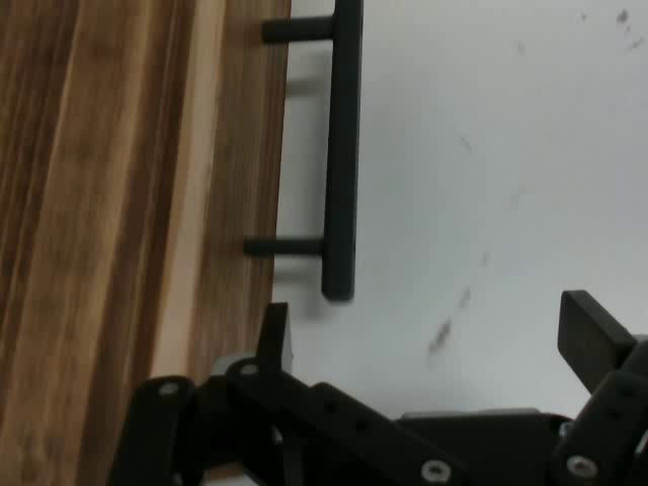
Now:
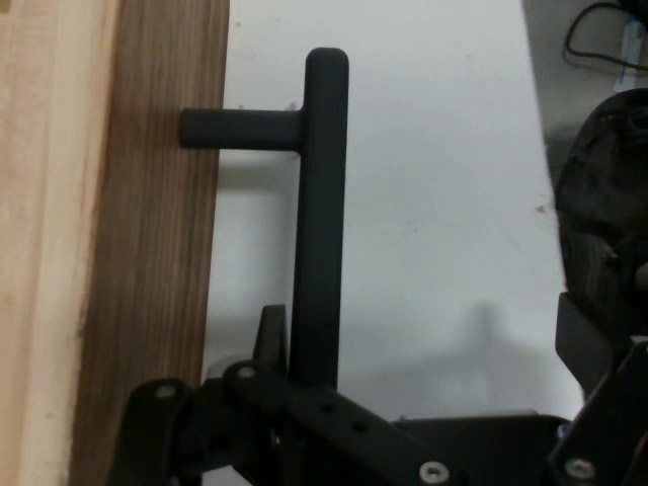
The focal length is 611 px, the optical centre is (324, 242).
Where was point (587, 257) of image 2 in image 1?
out of view
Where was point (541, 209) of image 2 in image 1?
out of view
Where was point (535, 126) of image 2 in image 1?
out of view
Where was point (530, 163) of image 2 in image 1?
out of view
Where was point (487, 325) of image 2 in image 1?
out of view
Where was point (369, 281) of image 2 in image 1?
out of view
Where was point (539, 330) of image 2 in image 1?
out of view
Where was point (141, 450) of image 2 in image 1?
on the gripper
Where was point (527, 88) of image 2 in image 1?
out of view
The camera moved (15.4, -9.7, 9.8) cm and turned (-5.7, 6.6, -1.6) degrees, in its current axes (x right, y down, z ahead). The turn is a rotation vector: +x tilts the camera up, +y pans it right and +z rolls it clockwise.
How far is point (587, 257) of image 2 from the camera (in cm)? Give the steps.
Match in image 1: out of view, so can't triangulate
Depth by eye ≈ 61.5 cm
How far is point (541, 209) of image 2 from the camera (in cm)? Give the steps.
Match in image 1: out of view, so can't triangulate
Depth by eye ≈ 25.0 cm
